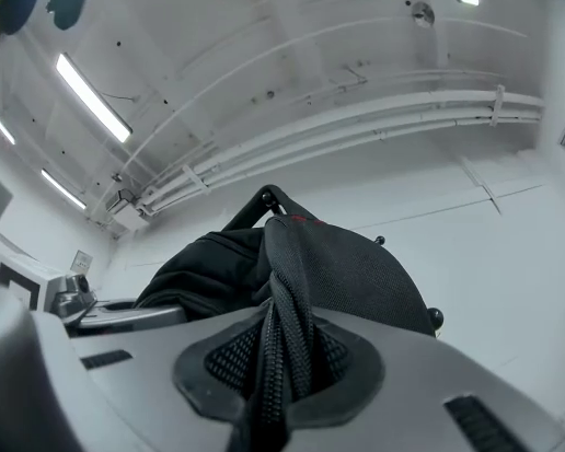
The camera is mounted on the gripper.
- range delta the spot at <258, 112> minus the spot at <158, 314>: 5.8 ft
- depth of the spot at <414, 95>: 2.5 ft
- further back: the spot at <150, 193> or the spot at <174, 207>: The spot at <174, 207>
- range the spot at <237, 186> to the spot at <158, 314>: 7.1 ft
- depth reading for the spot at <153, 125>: 5.8 ft
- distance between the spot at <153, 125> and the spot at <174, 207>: 4.7 ft
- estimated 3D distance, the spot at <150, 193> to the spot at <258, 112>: 6.3 ft
